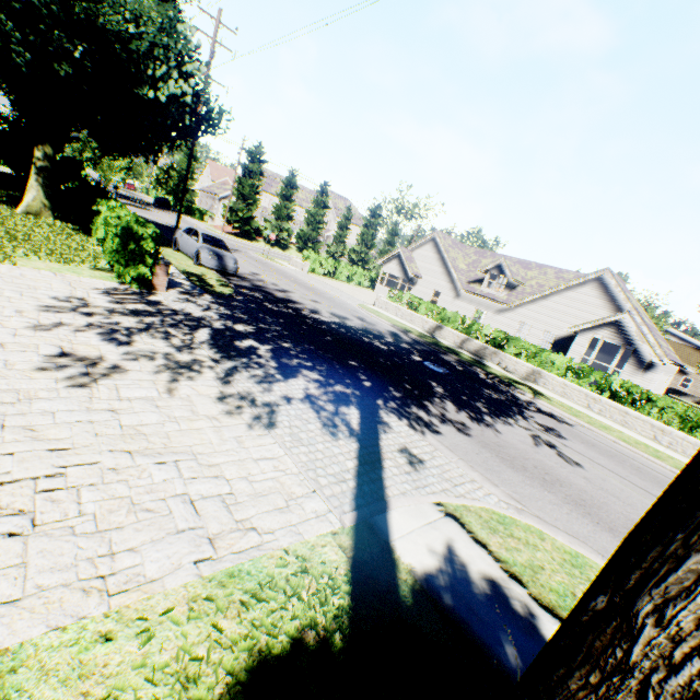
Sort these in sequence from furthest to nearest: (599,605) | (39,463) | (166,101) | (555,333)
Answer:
(555,333) > (166,101) > (39,463) > (599,605)

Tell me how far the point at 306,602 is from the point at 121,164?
4504 centimetres

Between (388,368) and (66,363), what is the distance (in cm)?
830

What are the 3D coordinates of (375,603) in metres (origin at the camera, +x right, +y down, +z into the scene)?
(0.24, 2.41, 3.33)

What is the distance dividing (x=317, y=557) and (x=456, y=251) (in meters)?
35.4

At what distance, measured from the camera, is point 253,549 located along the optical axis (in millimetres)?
3506

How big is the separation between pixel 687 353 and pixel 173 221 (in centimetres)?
7467

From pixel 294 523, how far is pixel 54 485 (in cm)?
244

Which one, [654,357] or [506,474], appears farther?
[654,357]

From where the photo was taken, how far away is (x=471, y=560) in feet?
13.9

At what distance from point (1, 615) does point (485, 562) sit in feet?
14.8

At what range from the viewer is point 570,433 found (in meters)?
11.4

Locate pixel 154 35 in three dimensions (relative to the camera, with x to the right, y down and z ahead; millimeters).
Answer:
(-7299, -11757, 13086)

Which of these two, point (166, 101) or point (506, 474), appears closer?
point (506, 474)

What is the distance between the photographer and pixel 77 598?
2619 millimetres

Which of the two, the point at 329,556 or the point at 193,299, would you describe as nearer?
the point at 329,556

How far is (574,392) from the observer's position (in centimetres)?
1625

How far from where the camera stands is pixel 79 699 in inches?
84.1

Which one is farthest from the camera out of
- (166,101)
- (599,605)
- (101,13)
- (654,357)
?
(654,357)

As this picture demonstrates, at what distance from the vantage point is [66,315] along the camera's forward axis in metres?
7.14

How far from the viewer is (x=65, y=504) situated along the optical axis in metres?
3.29

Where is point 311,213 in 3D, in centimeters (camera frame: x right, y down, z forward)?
(-587, -2058, 5291)

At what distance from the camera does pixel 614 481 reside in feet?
28.1
